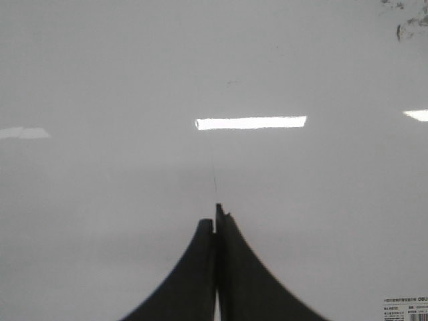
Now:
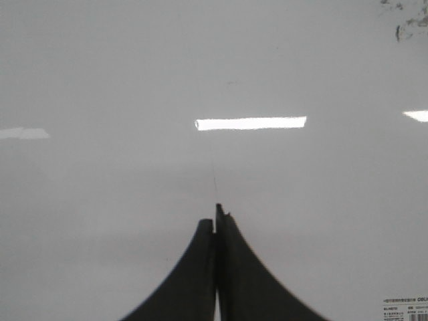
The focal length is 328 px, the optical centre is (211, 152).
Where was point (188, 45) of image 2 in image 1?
[188, 44]
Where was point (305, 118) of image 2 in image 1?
[305, 117]
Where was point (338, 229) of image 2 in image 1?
[338, 229]
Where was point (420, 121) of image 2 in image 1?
[420, 121]
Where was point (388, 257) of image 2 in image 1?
[389, 257]
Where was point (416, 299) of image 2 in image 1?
[416, 299]
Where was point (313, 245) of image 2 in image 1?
[313, 245]
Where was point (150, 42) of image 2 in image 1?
[150, 41]
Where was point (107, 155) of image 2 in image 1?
[107, 155]
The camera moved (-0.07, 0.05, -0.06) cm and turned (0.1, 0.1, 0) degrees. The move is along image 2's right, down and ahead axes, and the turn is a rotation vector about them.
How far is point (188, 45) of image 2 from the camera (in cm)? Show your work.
Match in image 1: (188, 44)
Lens distortion: small
Without the rotation = (188, 44) rotated by (-0.1, -0.1, 0) degrees = (187, 45)
Disparity in x = 187 - 188 = -1 px, too small to triangulate
Depth ≈ 31.8 cm
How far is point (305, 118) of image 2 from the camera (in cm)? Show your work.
Match in image 1: (305, 117)
Lens distortion: small
Without the rotation = (305, 117) rotated by (-0.1, -0.1, 0) degrees = (304, 118)
Disparity in x = 304 - 305 = -1 px, too small to triangulate
Depth ≈ 31.0 cm
